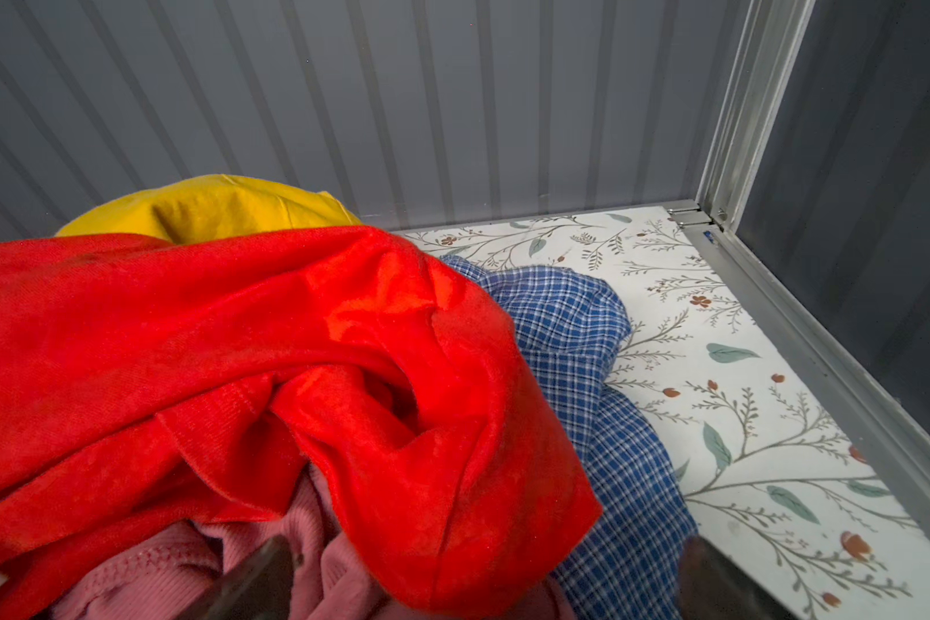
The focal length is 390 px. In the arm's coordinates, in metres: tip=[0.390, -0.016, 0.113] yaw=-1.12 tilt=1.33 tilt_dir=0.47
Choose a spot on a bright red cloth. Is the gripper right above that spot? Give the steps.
Bright red cloth: pixel (160, 372)
Spot straight below the gripper: (488, 574)
Offset right in the picture ~ -0.097 m
Offset up in the picture ~ 0.043 m
Picture right, in the arm's axes = (cos(yaw), sin(yaw)) = (cos(-1.12), sin(-1.12)) = (0.436, -0.900)
Picture up, in the arm's axes = (-sin(yaw), cos(yaw)) = (0.900, 0.436)
Move = offset right * picture right + offset up * picture up = -0.097 * (0.436, -0.900) + 0.043 * (0.900, 0.436) = (-0.004, 0.106) m
Target = tip + move = (0.390, -0.016) + (-0.004, 0.106) = (0.386, 0.090) m
Length of the move = sqrt((-0.004)**2 + 0.106**2) = 0.106 m
Lined up (within 0.02 m)? 0.106 >= 0.02, so no
